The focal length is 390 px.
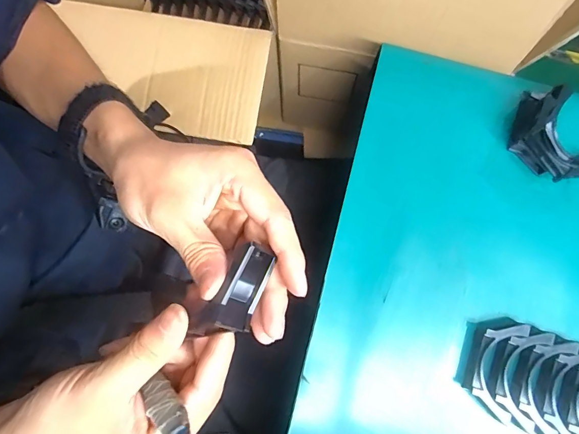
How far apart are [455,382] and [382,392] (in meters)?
0.072

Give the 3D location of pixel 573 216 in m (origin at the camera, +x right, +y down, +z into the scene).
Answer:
(0.300, 0.000, 0.405)

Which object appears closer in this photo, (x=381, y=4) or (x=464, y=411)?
(x=464, y=411)

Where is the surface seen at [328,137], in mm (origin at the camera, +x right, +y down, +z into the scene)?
(69, -140, 688)

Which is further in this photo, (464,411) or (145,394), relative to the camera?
(464,411)

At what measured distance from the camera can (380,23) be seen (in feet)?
1.518

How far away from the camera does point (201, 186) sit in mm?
217

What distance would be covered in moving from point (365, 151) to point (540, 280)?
0.731ft

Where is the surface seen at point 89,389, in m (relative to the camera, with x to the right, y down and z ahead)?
(-0.099, 0.086, 0.196)

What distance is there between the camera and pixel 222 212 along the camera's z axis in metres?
0.242

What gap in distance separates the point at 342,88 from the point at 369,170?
229 millimetres

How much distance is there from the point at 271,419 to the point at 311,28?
1.595ft

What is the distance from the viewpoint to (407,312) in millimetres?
390

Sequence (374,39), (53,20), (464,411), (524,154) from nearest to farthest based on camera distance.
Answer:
(53,20)
(464,411)
(524,154)
(374,39)

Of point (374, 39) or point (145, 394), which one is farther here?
point (374, 39)

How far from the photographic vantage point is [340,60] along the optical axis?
54.2 centimetres

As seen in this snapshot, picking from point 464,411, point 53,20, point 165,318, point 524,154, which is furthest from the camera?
point 524,154

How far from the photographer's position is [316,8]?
1.526 feet

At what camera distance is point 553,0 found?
1.274 ft

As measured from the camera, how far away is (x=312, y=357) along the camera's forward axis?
38.4 centimetres

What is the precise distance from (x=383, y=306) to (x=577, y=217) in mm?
227

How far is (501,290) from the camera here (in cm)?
38.8

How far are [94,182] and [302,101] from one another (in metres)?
0.428
